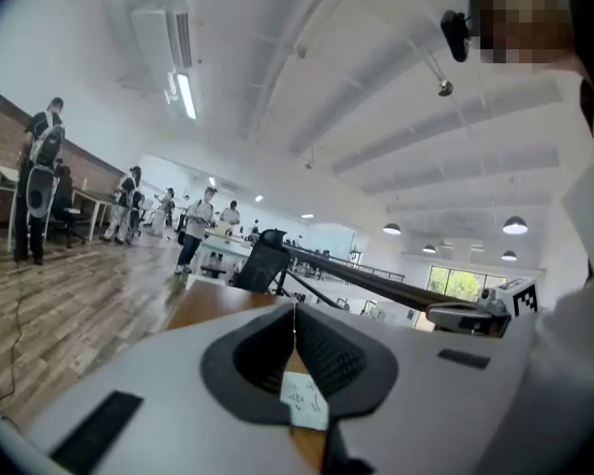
- Give the depth of the spot at (278, 242) relative to the camera.
- 134 cm
- Tell me the distance from the camera to the spot at (347, 99).
- 213 cm
- Quick one: depth of the spot at (392, 225)?
- 402 cm
- which of the spot at (349, 184) and the spot at (369, 121) does the camera see from farther away
- the spot at (349, 184)
- Where along the depth axis is the spot at (148, 231), counting from the camera?
- 376 cm
